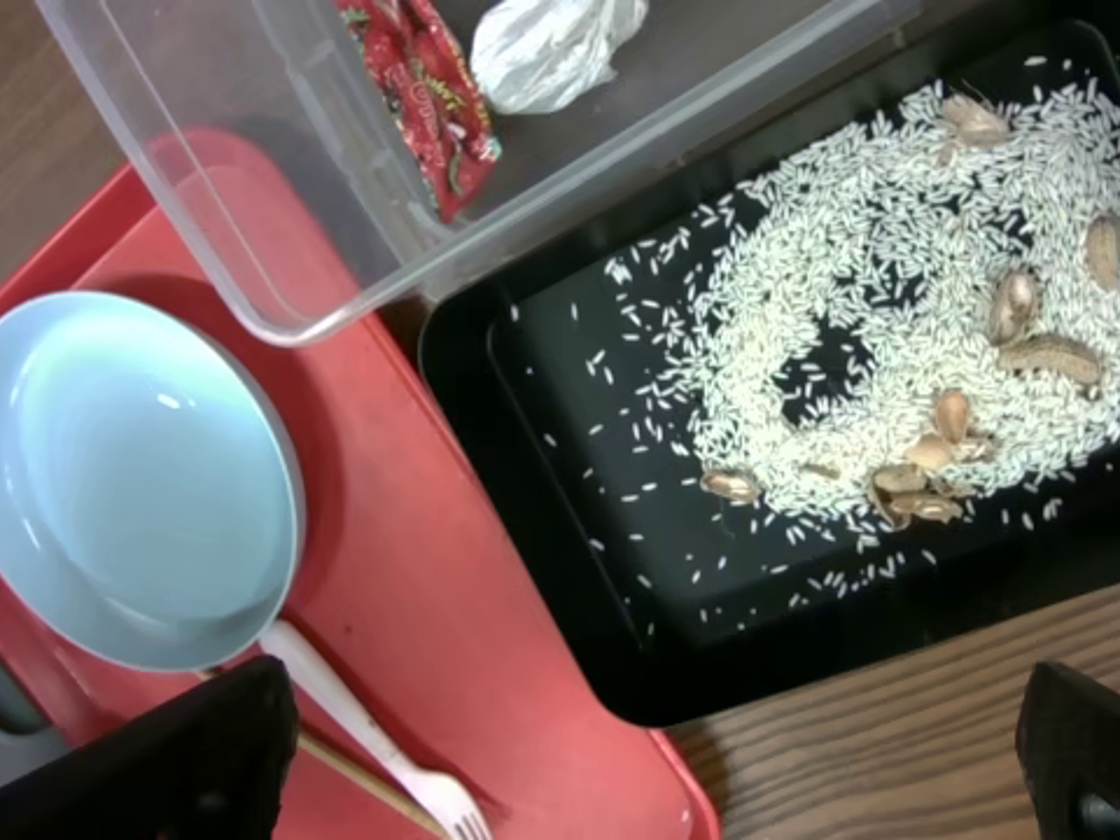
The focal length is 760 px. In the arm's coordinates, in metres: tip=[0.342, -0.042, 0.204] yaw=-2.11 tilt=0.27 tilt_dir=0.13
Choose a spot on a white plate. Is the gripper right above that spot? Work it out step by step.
White plate: pixel (120, 442)
Going straight down, the gripper lands at: (749, 394)
Error right in the image: about -0.299 m
Error up in the image: about -0.037 m
Image right, in the arm's axes = (cos(yaw), sin(yaw)) = (cos(-2.11), sin(-2.11)) = (-0.513, -0.858)
Image up, in the arm's axes = (-sin(yaw), cos(yaw)) = (0.858, -0.513)
Move = error right * image right + error up * image up = -0.299 * (-0.513, -0.858) + (-0.037) * (0.858, -0.513) = (0.122, 0.276) m
Goal = tip + move = (0.342, -0.042) + (0.122, 0.276) = (0.464, 0.234) m
Length of the move = sqrt(0.122^2 + 0.276^2) = 0.302 m
Lined up (within 0.02 m)? 0.302 >= 0.02, so no
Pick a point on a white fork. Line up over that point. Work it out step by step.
White fork: pixel (437, 792)
Going straight down, the gripper lands at: (749, 394)
Error right in the image: about -0.146 m
Error up in the image: about -0.205 m
Image right, in the arm's axes = (cos(yaw), sin(yaw)) = (cos(-2.11), sin(-2.11)) = (-0.513, -0.858)
Image up, in the arm's axes = (-sin(yaw), cos(yaw)) = (0.858, -0.513)
Move = error right * image right + error up * image up = -0.146 * (-0.513, -0.858) + (-0.205) * (0.858, -0.513) = (-0.101, 0.230) m
Goal = tip + move = (0.342, -0.042) + (-0.101, 0.230) = (0.241, 0.188) m
Length of the move = sqrt((-0.101)^2 + 0.230^2) = 0.251 m
Lined up before the move (within 0.02 m)? 0.251 >= 0.02, so no
